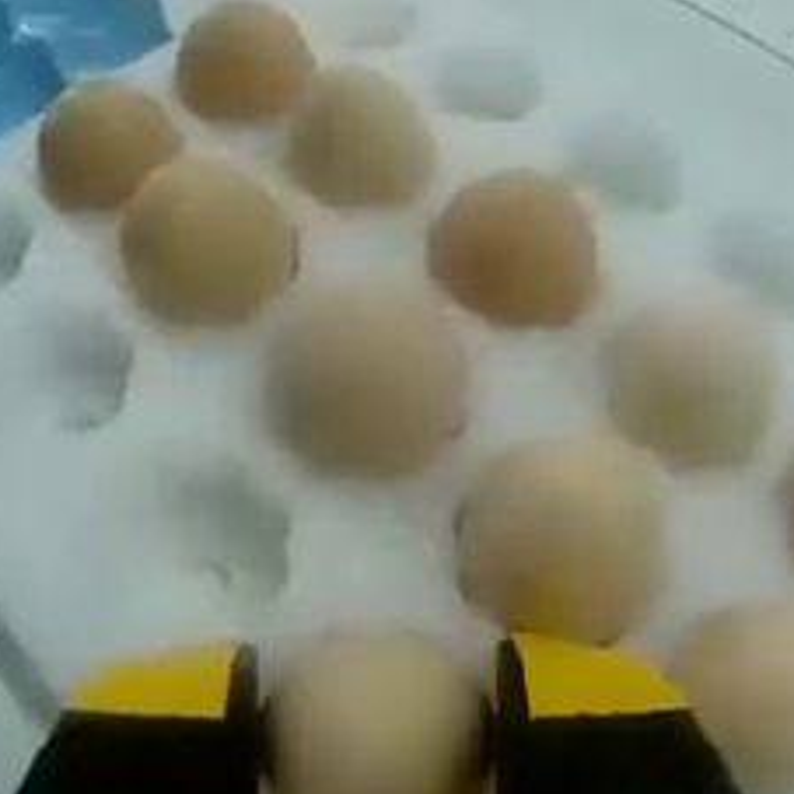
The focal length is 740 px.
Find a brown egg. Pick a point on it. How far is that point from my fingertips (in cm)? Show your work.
Where the fingertips would meet: at (437, 600), depth ≈ 12.8 cm
Brown egg: at (512, 239), depth ≈ 16.9 cm
Ahead = object depth − fingertip depth = 16.9 − 12.8 = 4.1 cm
Right of the fingertips ≈ 2.0 cm
Down from the fingertips ≈ -6.9 cm
Straight-line distance = √(ahead² + right² + down²) = √(4.1² + 2.0² + (-6.9)²) = 8.3 cm
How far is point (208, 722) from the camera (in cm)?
8.0
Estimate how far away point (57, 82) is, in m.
0.233
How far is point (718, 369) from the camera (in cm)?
15.0
